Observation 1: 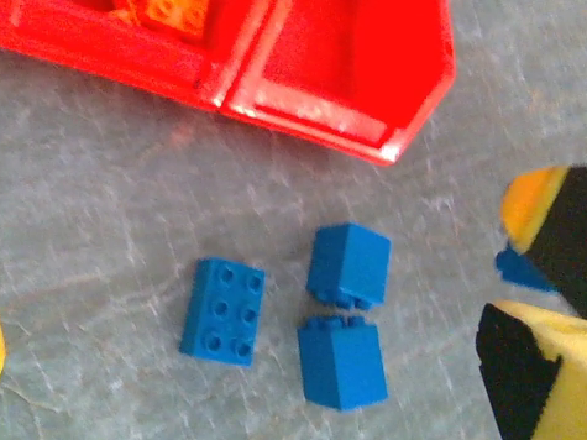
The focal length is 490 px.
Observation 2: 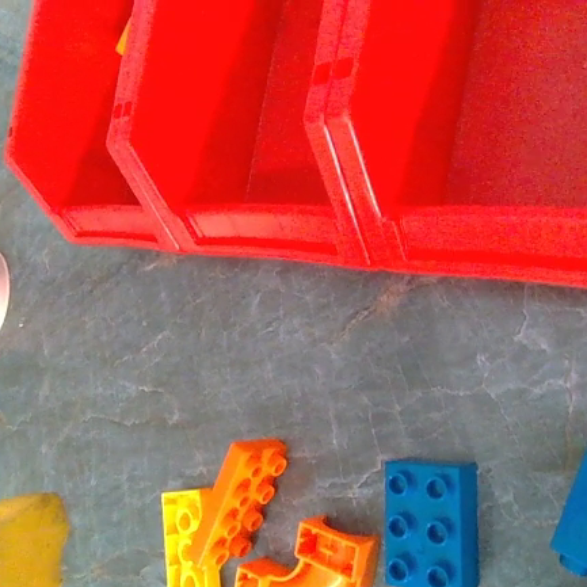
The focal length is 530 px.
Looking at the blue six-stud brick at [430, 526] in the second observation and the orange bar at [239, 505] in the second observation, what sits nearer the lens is the blue six-stud brick.
